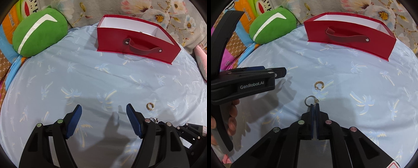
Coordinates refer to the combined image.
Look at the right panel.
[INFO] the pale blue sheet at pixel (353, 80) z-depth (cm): 15.2
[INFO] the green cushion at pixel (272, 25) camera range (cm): 35.3
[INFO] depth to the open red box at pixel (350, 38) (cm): 18.6
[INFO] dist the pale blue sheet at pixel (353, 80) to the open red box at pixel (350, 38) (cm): 13.3
